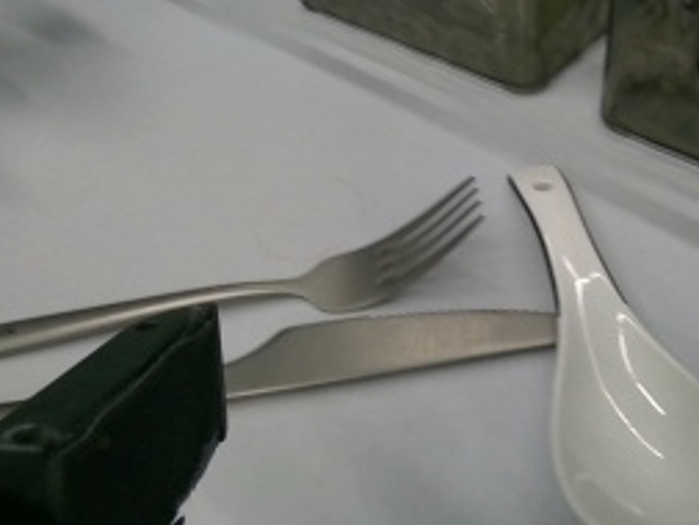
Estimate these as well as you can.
In this image, the depth of the white spoon seen at (625, 407) is roughly 0.13 m.
Looking at the point at (302, 84) and the point at (366, 203), the camera sits closer to the point at (366, 203).
From the lens, the point at (542, 263) is about 0.18 m away.
